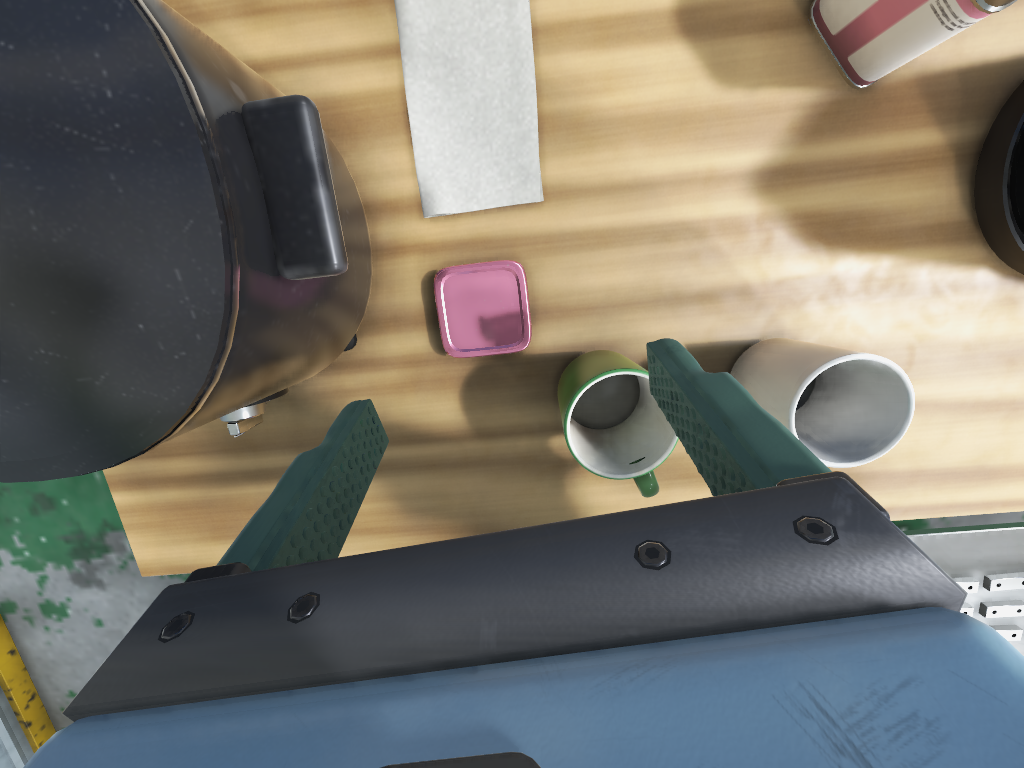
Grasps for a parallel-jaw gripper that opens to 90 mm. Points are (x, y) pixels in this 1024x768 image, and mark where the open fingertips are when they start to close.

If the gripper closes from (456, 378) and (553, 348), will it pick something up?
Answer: No

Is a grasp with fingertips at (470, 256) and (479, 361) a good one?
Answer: Yes

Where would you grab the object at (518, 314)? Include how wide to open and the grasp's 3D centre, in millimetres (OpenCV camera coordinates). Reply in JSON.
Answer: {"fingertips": [[432, 315], [536, 303]], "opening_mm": 90, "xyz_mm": [-24, -64, 359]}

